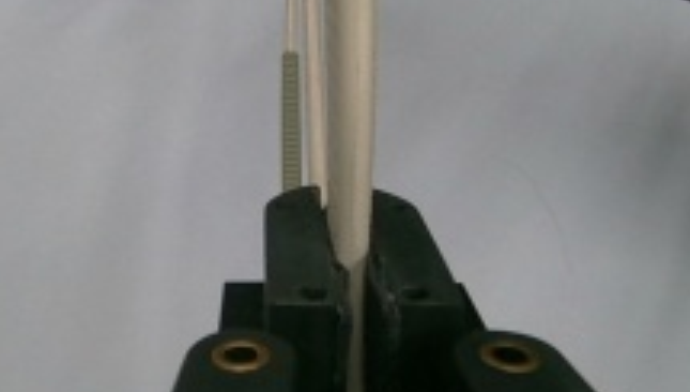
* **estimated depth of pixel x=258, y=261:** 11 inches.
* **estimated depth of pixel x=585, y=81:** 15 inches.
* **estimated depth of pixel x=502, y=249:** 12 inches.
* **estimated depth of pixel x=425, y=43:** 15 inches.
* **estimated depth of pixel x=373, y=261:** 4 inches.
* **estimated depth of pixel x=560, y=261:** 12 inches.
